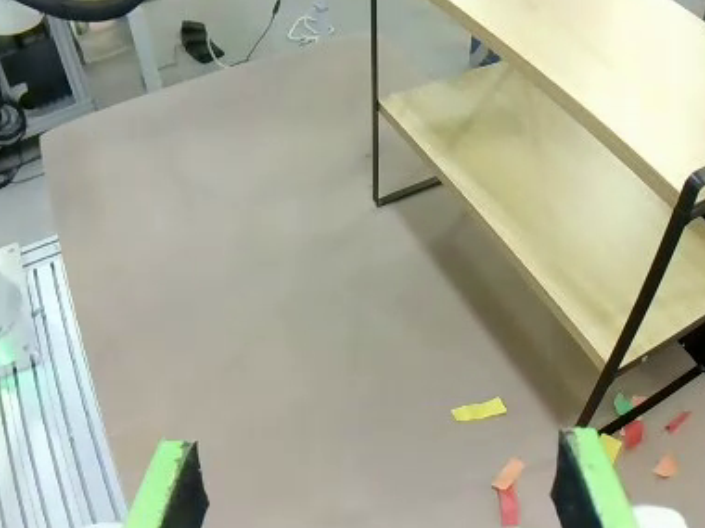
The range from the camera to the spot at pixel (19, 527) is 709 millimeters.
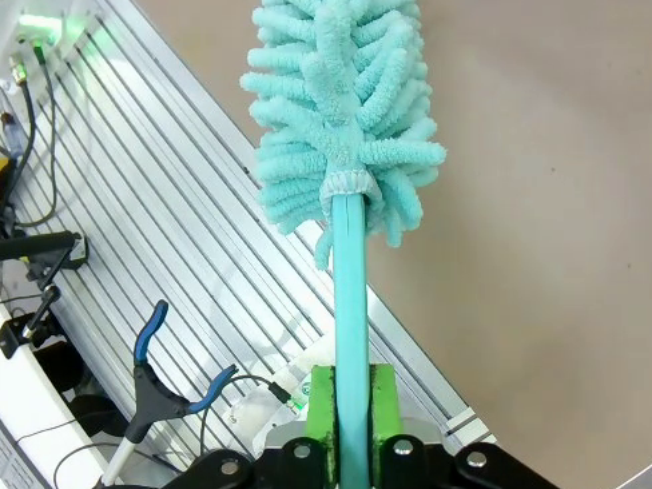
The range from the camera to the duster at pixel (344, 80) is 134 millimeters.
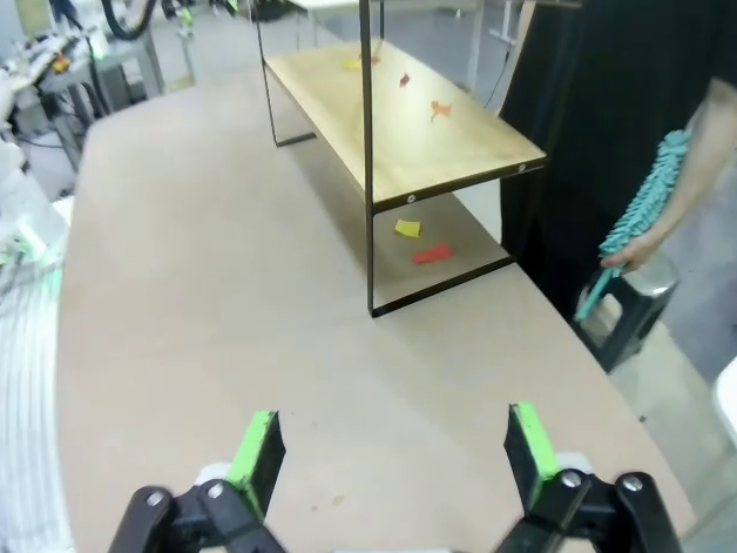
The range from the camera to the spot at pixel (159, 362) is 433 millimeters.
